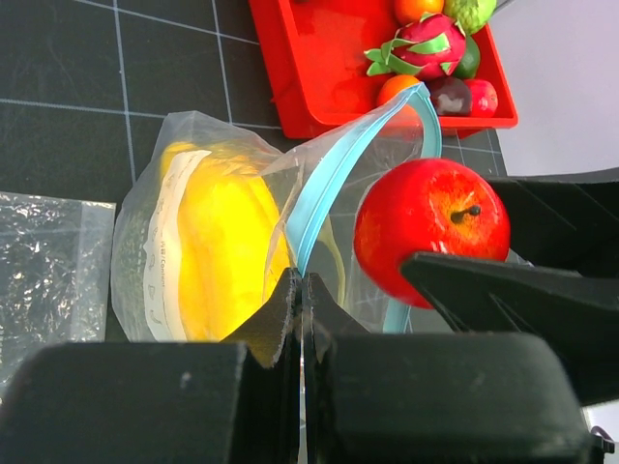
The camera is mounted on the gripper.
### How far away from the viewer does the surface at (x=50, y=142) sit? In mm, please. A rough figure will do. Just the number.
311

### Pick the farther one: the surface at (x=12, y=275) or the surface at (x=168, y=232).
surface at (x=12, y=275)

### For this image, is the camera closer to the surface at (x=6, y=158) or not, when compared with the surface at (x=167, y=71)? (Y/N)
Y.

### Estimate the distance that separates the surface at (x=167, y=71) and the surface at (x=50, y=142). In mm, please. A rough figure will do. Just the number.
134

